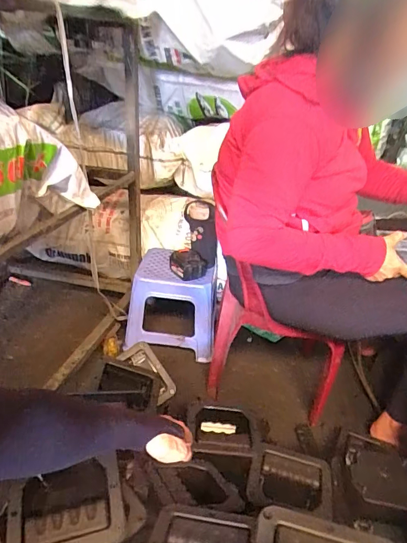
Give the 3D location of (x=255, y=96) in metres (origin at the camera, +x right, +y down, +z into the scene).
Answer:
(0.101, -0.339, 0.807)

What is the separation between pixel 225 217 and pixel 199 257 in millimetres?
469

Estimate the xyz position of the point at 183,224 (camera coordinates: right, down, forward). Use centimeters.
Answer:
(-7.4, -17.1, 151.9)

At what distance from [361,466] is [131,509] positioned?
0.409m

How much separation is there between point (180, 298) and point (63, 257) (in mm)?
665

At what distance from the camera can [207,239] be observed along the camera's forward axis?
1315mm

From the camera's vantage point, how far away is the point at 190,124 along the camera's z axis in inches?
67.79

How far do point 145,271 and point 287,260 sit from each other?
1.897 ft

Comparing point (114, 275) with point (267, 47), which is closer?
point (267, 47)

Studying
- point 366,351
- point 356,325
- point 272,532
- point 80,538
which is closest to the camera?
point 272,532

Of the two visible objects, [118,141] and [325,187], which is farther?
[118,141]

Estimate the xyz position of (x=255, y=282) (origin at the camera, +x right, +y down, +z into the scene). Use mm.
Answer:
(118, 24, 944)

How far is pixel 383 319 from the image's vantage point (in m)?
0.901

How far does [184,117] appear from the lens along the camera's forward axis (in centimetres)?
169.7

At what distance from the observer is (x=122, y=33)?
4.163ft

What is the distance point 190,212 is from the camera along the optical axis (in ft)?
4.270

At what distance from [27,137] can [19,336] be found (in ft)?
2.641

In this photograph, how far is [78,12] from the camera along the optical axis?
113.6cm

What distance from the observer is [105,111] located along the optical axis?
1.491 m

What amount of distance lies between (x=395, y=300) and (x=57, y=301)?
1171 millimetres

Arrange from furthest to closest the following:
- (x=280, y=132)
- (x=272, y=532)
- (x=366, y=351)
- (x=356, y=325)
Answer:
1. (x=366, y=351)
2. (x=356, y=325)
3. (x=280, y=132)
4. (x=272, y=532)

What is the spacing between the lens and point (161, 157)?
1.551 meters

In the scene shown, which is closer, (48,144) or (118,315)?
(48,144)
